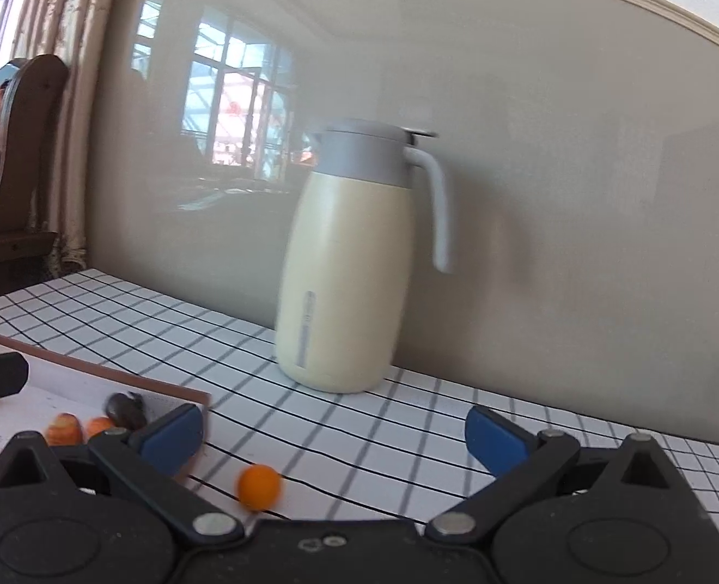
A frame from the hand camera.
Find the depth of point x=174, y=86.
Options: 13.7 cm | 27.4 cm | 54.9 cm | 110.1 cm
54.9 cm
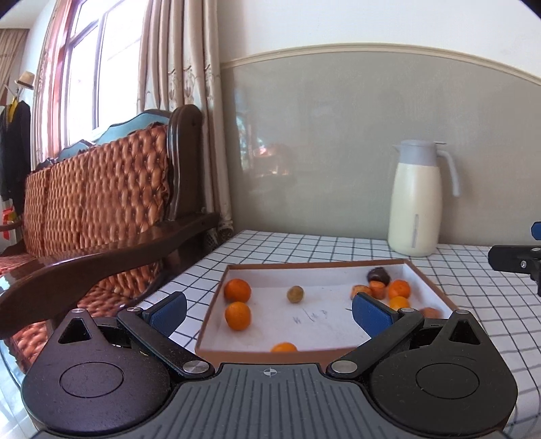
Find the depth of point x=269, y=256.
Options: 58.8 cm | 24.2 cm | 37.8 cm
58.8 cm
